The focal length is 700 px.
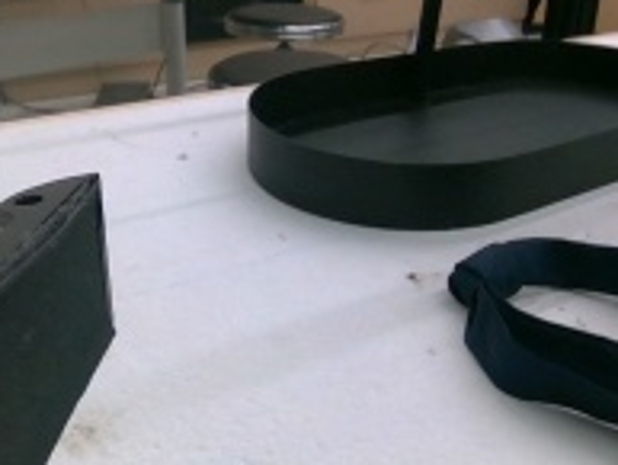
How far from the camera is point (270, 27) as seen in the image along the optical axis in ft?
5.688

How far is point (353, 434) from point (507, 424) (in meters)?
0.042

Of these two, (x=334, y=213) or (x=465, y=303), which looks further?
(x=334, y=213)

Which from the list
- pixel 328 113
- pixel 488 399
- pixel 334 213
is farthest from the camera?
pixel 328 113

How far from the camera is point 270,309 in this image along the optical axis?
24.0 cm

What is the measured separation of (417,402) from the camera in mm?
200

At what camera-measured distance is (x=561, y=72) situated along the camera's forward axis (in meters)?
0.488

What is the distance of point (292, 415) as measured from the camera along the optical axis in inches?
7.67

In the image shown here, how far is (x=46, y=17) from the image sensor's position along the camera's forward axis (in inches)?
69.15

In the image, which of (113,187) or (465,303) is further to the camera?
(113,187)

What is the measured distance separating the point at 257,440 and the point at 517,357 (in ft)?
0.247

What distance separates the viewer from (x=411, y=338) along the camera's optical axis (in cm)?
22.7

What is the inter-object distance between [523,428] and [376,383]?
0.042 m

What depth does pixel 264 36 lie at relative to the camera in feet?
5.729

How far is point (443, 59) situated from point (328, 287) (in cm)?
25.9

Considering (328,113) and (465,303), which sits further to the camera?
(328,113)

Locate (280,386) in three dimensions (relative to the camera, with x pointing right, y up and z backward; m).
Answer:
(-0.008, -0.044, -0.205)

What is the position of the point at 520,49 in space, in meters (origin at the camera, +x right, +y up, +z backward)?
(0.149, 0.129, -0.483)

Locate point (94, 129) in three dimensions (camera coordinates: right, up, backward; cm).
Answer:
(-12.2, 5.9, -39.2)

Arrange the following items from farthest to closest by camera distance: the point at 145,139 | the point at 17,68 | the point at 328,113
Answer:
the point at 17,68
the point at 328,113
the point at 145,139

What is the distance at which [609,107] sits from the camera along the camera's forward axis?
0.455 meters

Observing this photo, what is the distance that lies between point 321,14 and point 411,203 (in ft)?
5.461

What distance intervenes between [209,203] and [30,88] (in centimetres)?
254.0
